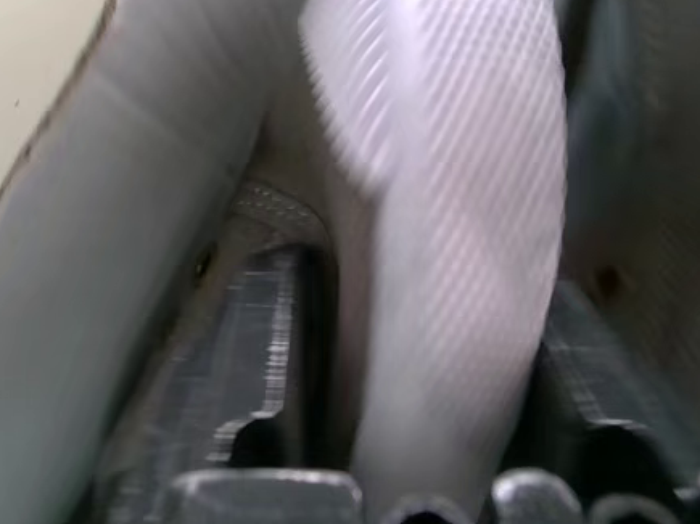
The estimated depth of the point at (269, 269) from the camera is 0.074 m.
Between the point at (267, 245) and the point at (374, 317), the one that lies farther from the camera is the point at (267, 245).
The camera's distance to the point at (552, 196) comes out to 0.061 m.
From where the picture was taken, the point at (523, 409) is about 0.064 m away.
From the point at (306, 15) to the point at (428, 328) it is 0.038 m.
